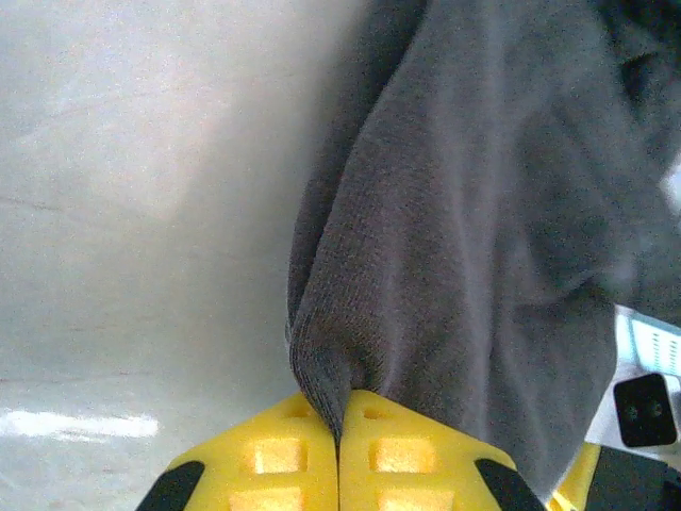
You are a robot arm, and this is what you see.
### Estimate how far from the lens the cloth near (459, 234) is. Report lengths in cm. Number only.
13.1

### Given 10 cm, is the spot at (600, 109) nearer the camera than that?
No.

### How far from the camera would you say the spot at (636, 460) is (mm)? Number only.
202

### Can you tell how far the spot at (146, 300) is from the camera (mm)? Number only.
91

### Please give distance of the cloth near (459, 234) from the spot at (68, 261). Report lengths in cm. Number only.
10.4

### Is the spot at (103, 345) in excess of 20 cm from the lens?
No.

